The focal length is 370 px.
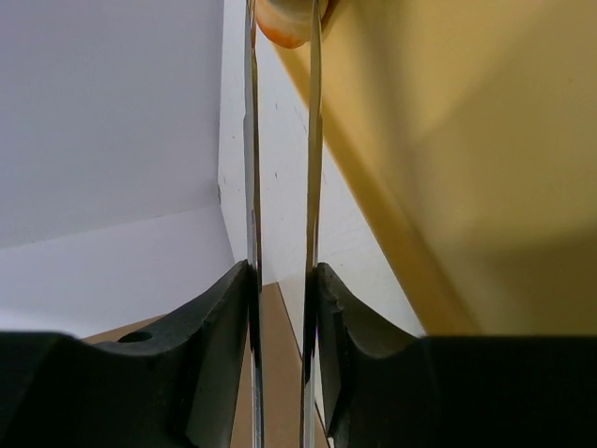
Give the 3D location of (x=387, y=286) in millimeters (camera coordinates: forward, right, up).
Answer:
(193, 47, -33)

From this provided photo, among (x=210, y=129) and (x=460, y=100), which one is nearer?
(x=460, y=100)

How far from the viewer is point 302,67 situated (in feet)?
0.720

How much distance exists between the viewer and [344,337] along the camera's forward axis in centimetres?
7.6

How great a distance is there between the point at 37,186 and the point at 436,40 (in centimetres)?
82.5

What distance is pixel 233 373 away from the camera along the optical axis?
10.0 cm

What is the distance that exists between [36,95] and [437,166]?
551 mm

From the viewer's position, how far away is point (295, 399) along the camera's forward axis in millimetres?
420

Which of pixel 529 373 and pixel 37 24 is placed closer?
pixel 529 373

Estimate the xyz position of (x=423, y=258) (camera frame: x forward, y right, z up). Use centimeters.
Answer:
(14.9, 5.1, -1.4)

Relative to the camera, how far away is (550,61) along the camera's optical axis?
0.277ft

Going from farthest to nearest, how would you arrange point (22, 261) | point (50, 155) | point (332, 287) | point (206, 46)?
point (22, 261)
point (50, 155)
point (206, 46)
point (332, 287)

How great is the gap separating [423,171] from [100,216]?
1000 millimetres

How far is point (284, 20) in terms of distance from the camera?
0.176 metres

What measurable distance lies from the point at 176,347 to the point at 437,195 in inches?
4.22

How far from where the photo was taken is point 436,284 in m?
0.144

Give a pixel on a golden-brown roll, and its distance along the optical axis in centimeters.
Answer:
[283, 23], 17.7 centimeters

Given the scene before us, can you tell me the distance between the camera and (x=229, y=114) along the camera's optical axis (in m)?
0.549
